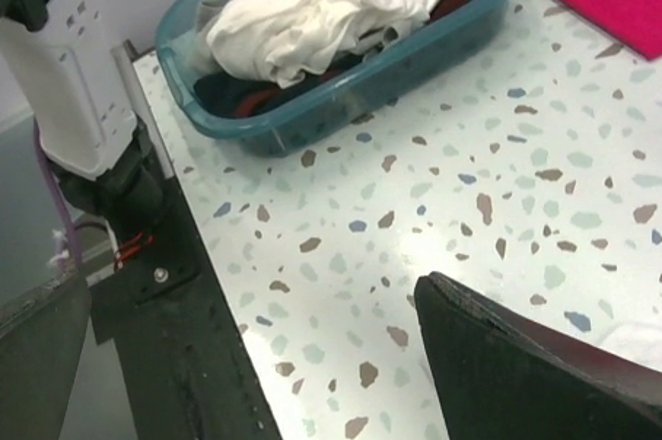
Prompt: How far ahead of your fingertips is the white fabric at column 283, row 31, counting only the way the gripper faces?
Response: 376 millimetres

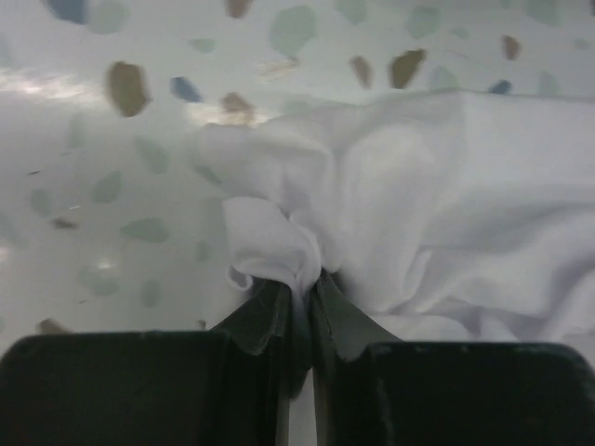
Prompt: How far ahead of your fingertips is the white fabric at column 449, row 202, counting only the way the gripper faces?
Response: 31 millimetres

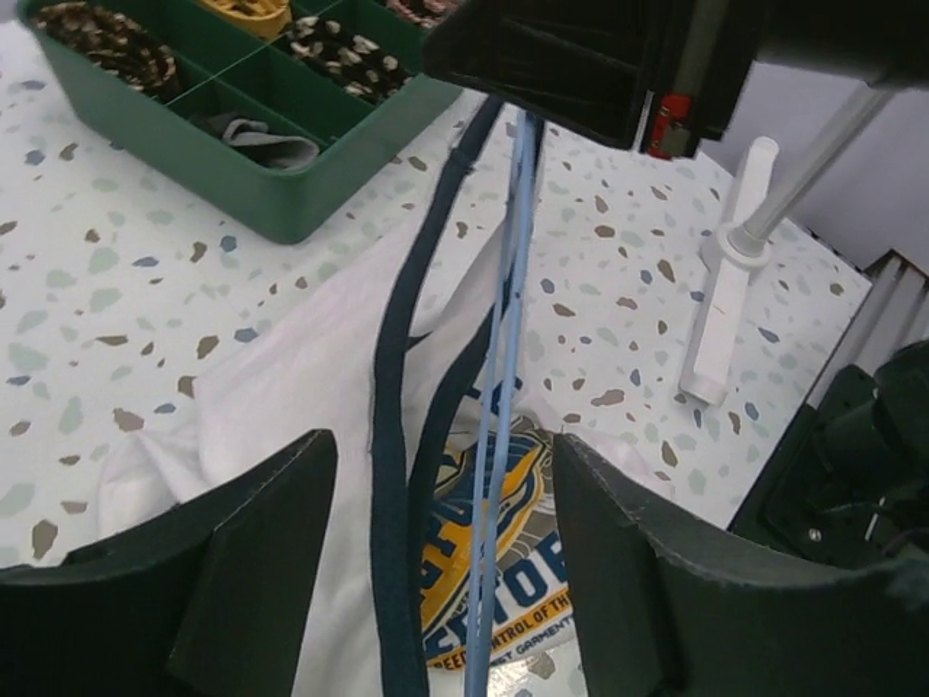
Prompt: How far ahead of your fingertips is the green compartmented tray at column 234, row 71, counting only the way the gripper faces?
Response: 361 millimetres

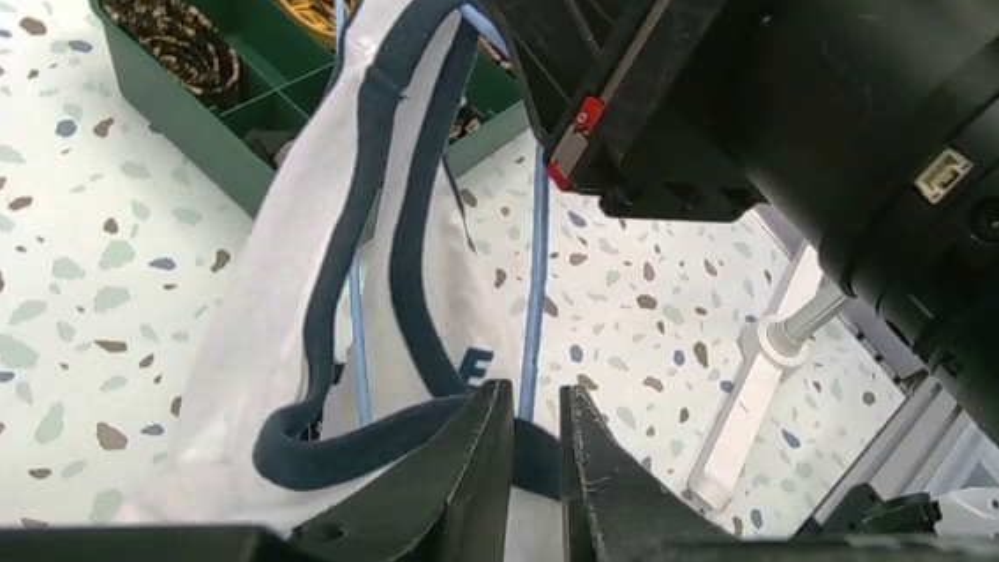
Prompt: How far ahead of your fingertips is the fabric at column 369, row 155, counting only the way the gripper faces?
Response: 101 millimetres

